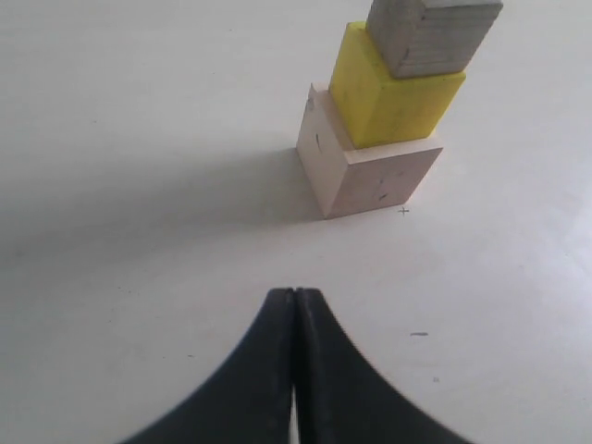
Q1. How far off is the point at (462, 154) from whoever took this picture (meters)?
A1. Approx. 0.447 m

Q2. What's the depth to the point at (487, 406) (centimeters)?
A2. Approx. 31.6 cm

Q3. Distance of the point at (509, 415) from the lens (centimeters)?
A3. Approx. 31.5 cm

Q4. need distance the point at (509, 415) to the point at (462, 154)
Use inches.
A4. Approx. 9.2 in

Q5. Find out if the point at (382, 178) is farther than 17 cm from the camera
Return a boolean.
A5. True

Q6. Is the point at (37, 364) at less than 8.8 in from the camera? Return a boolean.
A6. False

